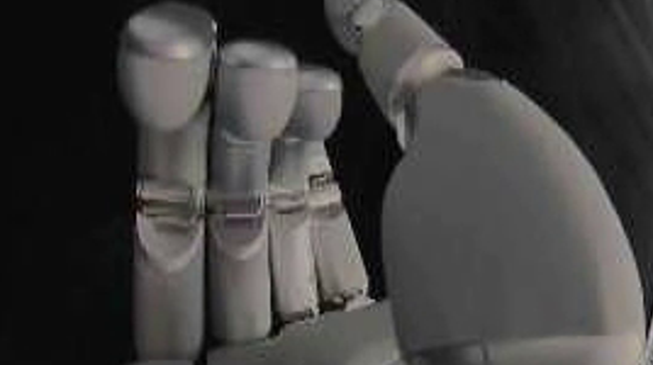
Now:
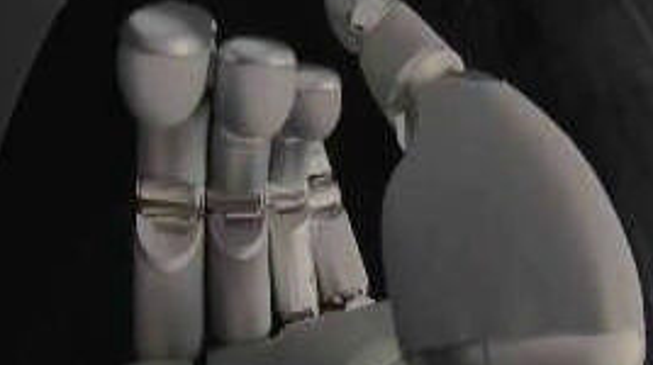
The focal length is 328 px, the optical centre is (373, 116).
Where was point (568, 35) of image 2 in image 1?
[548, 23]
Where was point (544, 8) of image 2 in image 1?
out of view
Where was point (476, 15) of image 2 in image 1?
out of view
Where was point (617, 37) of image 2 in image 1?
[598, 28]
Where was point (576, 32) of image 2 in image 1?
[556, 21]
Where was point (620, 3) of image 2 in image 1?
out of view
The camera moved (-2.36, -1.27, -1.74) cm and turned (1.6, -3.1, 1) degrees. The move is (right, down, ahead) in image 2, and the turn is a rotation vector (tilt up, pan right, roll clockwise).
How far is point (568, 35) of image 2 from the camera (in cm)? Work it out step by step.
In image 1: (548, 23)
Lens distortion: too large to triangulate
Depth ≈ 89.1 cm
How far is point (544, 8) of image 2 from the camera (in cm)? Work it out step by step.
In image 1: out of view, so can't triangulate
Depth ≈ 85.5 cm
